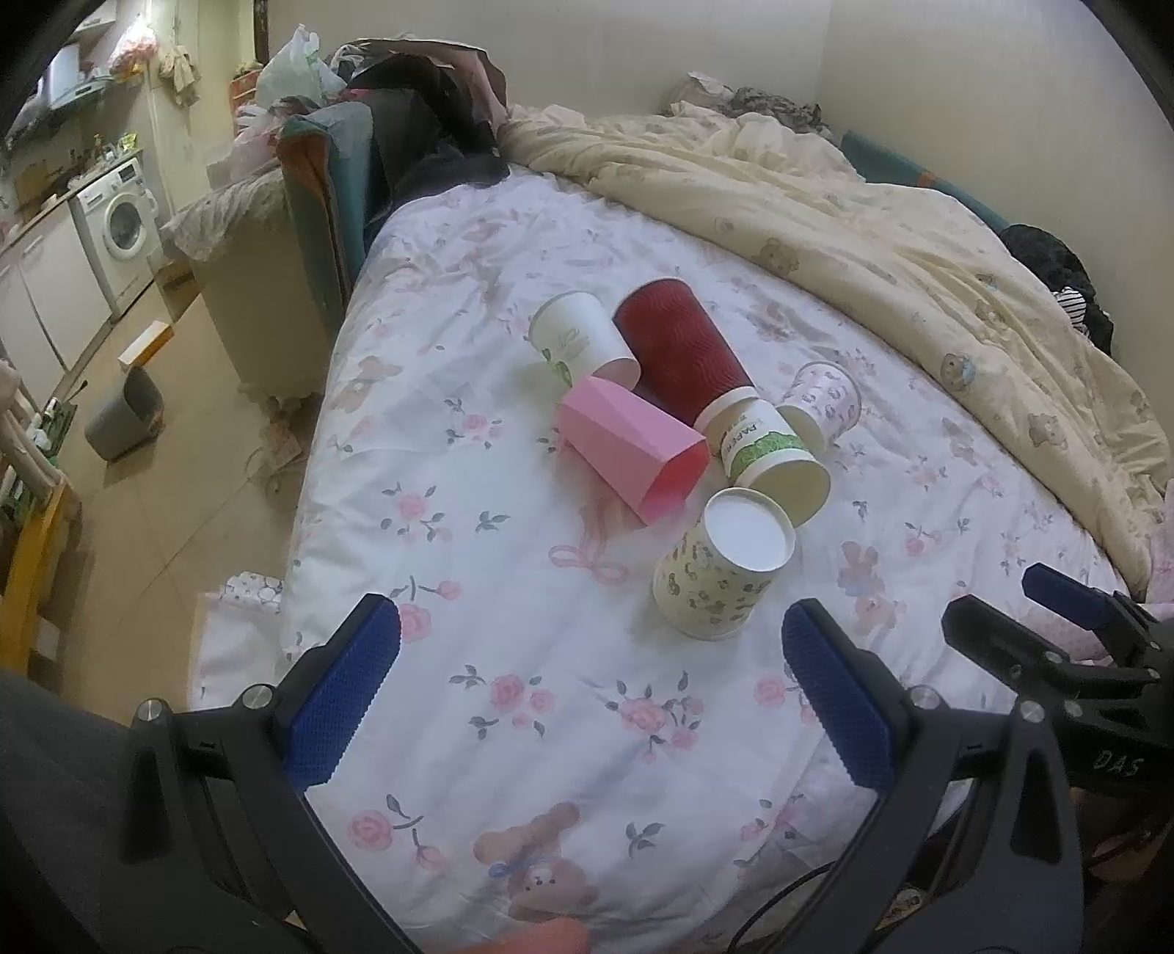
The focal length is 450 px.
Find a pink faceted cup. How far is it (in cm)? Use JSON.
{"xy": [632, 448], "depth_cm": 27.0}
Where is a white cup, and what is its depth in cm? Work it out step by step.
Position in the image: (580, 342)
Edges: (555, 371), (615, 326)
Size in pixels = √((615 - 555)² + (371 - 326)²) = 75 px
Real size ≈ 5.9 cm
Distance from the camera = focal length · real size / size in pixels = 450 · 5.9 / 75 = 35.4 cm
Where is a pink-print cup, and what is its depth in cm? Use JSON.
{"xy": [826, 401], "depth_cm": 31.7}
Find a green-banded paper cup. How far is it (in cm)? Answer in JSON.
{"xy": [771, 459], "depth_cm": 26.6}
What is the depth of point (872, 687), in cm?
6.7
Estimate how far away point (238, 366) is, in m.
0.760
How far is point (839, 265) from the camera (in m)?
0.488
